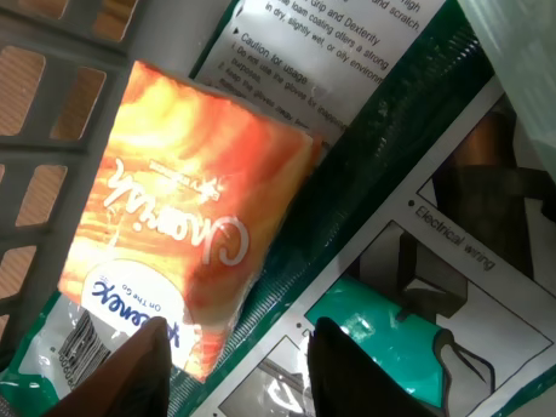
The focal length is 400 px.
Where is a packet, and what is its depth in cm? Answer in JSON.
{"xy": [206, 164], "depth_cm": 9.7}
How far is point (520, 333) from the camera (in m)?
0.10
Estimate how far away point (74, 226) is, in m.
0.15
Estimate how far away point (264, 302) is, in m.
0.12
